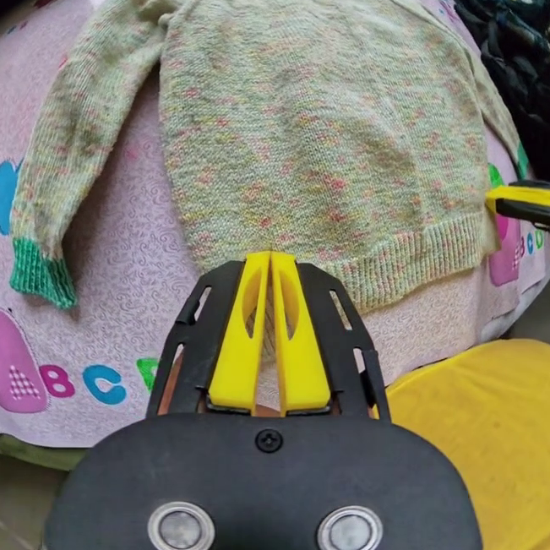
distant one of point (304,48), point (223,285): point (304,48)
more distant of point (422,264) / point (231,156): point (422,264)
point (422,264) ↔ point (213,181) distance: 17.2 centimeters
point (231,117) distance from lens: 13.5 centimeters
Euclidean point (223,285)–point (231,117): 11.5 centimeters
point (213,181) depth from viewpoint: 13.9 centimeters
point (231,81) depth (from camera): 13.1 centimeters
